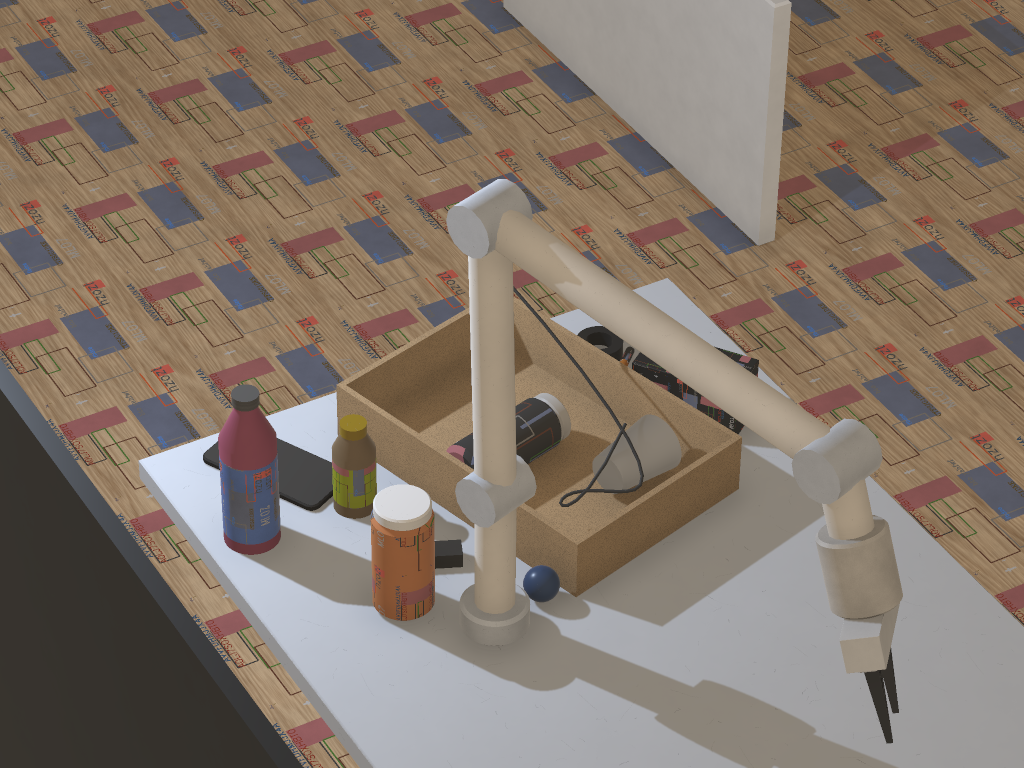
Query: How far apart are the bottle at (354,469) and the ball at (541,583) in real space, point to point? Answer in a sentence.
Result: I get 25 cm.
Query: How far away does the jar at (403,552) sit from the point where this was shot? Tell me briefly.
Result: About 355 cm from the camera.
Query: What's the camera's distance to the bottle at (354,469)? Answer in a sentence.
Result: It's 371 cm away.
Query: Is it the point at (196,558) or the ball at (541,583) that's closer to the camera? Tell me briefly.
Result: Going with the ball at (541,583).
